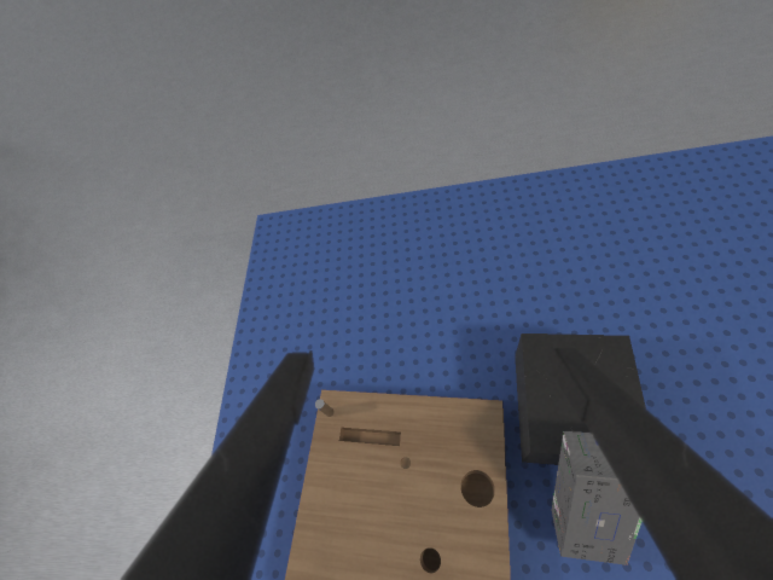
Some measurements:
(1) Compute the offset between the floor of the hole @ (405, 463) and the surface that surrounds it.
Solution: 0.4 cm
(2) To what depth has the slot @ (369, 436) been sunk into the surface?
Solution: 1.1 cm
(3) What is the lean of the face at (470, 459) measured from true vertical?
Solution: 90 deg
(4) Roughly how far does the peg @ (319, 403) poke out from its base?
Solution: 2.7 cm
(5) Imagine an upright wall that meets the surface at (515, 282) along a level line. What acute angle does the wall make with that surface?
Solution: 90 deg
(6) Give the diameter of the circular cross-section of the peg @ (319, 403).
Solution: 0.8 cm
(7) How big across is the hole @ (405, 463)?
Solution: 0.8 cm
